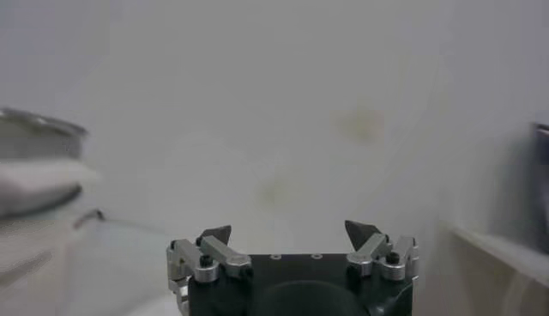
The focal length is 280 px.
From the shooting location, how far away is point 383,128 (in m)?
0.61

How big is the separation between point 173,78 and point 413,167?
22.03 inches

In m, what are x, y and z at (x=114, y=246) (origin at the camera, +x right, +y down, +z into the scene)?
(-0.303, 0.154, 0.523)

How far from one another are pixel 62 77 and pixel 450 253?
95.1cm

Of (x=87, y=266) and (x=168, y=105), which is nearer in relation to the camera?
(x=87, y=266)

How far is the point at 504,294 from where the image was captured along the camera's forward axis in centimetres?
61.6

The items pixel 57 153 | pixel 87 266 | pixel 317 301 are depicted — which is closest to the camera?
pixel 317 301

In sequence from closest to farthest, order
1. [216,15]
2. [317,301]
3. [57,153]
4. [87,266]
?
[317,301]
[57,153]
[87,266]
[216,15]

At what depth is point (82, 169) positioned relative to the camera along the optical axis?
0.888 ft

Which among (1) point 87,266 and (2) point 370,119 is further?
(2) point 370,119

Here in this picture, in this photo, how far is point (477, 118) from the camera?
0.62 m

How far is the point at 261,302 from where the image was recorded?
0.13m

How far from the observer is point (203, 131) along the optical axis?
61.2 cm

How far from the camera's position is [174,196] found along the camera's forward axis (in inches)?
24.33

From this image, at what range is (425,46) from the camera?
0.60 meters

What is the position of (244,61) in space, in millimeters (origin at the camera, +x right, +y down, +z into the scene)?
(-68, -218, 604)

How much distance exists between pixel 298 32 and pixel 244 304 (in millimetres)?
583

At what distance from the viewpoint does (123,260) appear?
18.95 inches

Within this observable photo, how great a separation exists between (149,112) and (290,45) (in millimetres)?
337

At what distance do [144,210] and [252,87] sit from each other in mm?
358

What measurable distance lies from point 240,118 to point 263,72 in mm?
109

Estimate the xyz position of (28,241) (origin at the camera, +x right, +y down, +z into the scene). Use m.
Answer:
(-0.224, 0.071, 0.253)
